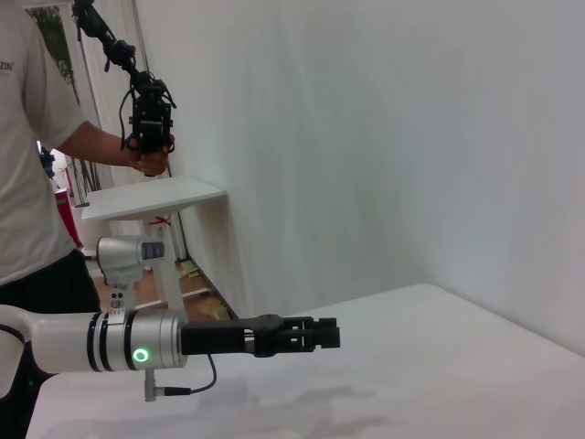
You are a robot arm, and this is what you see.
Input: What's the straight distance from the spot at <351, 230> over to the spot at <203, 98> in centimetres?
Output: approx. 111.4 centimeters
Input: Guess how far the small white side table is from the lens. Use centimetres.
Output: approx. 212.5 centimeters
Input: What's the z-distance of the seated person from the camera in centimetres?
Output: I can't see the seated person here.
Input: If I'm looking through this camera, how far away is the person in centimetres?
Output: approx. 107.0 centimeters
